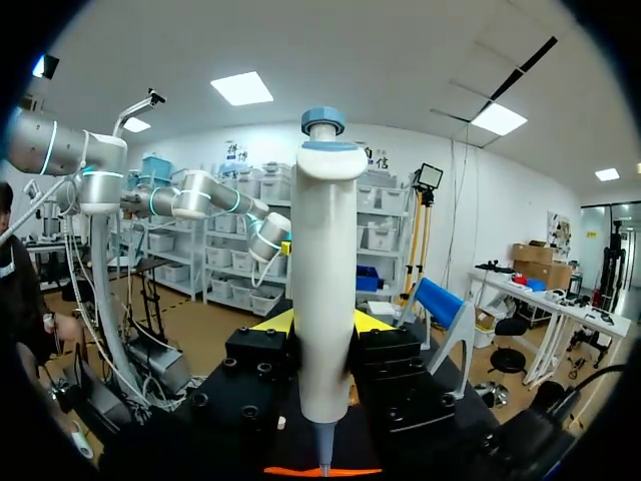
[request] Tell me how far into the scene the spot at pixel (196, 120) sits, measured from the camera.
[reply] 256 centimetres.
[request] i need the depth for the spot at pixel (492, 191)
[reply] 246 centimetres.
[request] If you measured straight from the spot at pixel (451, 185) to the spot at pixel (196, 120) with a ruler, what would you get?
[reply] 397 centimetres.
[request] Can you tell how far the spot at pixel (425, 145) is from the camera?
[reply] 256 centimetres.
[request] At what distance from the camera does the spot at pixel (451, 185) appear?
[reply] 253 centimetres.
[request] How far off is the spot at pixel (424, 77) from whoever took this picture?
[reply] 143 centimetres.
[request] Let me know the depth of the spot at pixel (440, 200).
[reply] 255 centimetres.
[request] How far are the spot at pixel (440, 200) and the spot at pixel (162, 290) from each other?
[reply] 419 centimetres.
